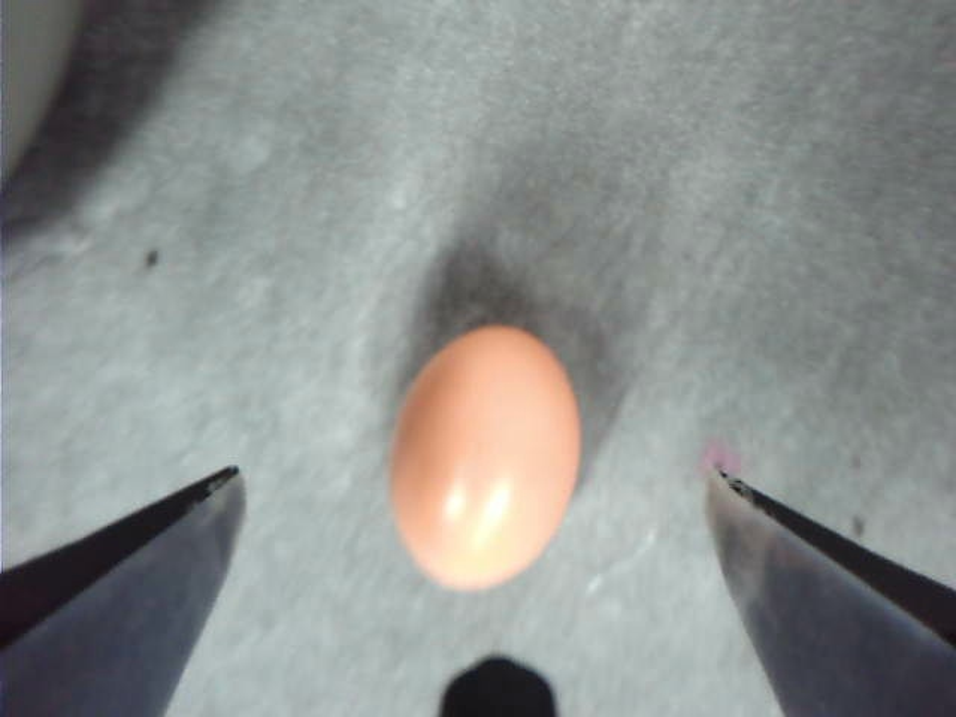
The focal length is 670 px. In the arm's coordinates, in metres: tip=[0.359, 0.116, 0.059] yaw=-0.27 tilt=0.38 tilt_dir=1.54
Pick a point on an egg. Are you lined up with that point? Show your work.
Egg: pixel (487, 454)
Spot straight below the gripper: (494, 475)
Gap right in the image ≈ -0.001 m
Gap up in the image ≈ 0.005 m
Image right, in the arm's axes = (cos(yaw), sin(yaw)) = (cos(-0.27), sin(-0.27)) = (0.964, -0.267)
Image up, in the arm's axes = (-sin(yaw), cos(yaw)) = (0.267, 0.964)
Move = gap right × image right + gap up × image up = -0.001 × (0.964, -0.267) + 0.005 × (0.267, 0.964) = (0.000, 0.005) m
Target = tip + move = (0.359, 0.116) + (0.000, 0.005) = (0.359, 0.121) m
Distance to move = √(0.000² + 0.005²) = 0.005 m
Lined up (within 0.02 m)? 0.005 < 0.02, so yes
